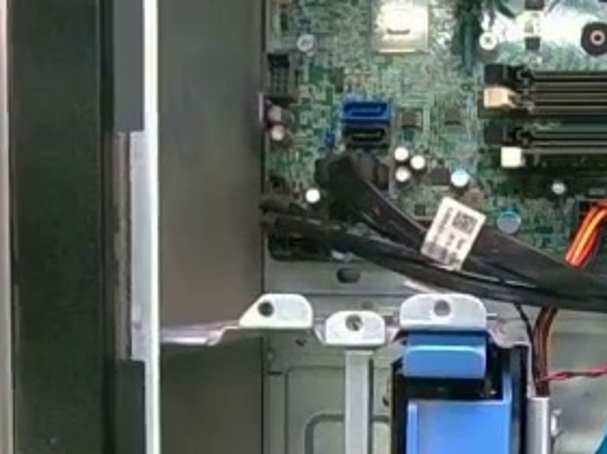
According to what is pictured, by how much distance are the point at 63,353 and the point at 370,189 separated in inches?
4.55

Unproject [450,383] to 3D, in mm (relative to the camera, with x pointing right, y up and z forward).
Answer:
(30, -32, 171)

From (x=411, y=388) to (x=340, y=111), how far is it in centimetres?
16.8

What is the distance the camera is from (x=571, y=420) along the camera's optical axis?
310 millimetres

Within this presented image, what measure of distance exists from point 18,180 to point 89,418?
0.047 metres

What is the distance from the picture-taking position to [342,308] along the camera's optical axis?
328 mm

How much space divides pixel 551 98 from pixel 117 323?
18.5 centimetres

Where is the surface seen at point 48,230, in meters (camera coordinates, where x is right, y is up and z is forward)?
(-0.048, -0.001, 0.173)

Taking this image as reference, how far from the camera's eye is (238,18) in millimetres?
298

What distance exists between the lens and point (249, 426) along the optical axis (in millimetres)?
313

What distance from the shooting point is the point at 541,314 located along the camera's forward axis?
0.253 meters

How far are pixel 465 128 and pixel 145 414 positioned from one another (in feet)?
0.592

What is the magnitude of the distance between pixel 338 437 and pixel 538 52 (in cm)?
16.2

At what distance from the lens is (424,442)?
6.67 inches

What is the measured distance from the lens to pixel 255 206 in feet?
1.043

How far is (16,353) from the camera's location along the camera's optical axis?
0.173 m

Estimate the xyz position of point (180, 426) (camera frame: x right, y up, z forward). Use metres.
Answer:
(-0.034, -0.056, 0.244)

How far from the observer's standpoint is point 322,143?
0.324 meters
